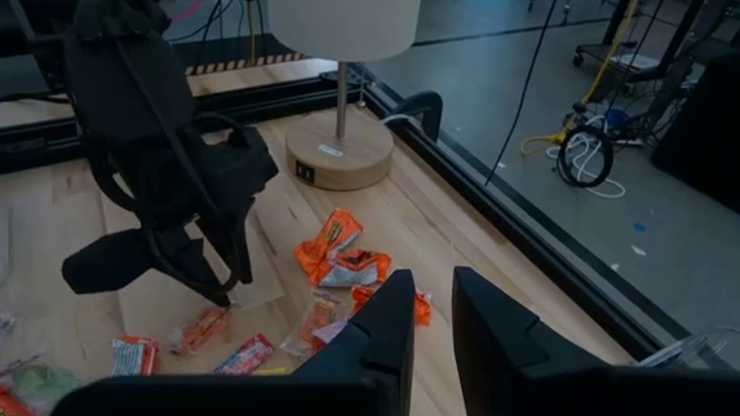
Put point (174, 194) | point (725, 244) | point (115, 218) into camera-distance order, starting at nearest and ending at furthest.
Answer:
point (174, 194)
point (115, 218)
point (725, 244)

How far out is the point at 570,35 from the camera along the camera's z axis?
3.618 metres

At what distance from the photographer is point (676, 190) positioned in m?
2.011

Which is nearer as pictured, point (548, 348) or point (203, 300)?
point (548, 348)

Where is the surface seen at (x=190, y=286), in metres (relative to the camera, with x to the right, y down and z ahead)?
(-0.140, 0.061, 0.329)

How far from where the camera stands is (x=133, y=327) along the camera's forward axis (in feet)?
1.188

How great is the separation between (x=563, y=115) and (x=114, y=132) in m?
2.685

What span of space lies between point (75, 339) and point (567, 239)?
67.70 inches

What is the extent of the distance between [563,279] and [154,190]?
14.97 inches

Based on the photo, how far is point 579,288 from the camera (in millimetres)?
409

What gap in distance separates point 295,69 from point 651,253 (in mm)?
1638

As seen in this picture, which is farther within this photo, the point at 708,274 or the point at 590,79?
the point at 590,79

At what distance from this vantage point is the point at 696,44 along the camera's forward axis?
2148mm

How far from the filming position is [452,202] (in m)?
0.521

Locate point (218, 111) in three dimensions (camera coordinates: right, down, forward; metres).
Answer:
(-0.219, -0.140, 0.617)

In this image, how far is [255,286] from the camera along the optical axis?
15.90 inches

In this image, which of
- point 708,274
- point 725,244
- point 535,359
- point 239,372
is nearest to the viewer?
point 535,359

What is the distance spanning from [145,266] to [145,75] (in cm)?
12.7

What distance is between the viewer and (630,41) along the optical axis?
3062 mm

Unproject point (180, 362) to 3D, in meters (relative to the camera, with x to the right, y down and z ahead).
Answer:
(-0.154, 0.126, 0.342)

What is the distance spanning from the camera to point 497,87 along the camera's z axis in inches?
108.39

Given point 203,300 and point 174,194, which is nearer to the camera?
point 174,194

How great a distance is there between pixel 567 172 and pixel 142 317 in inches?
77.75
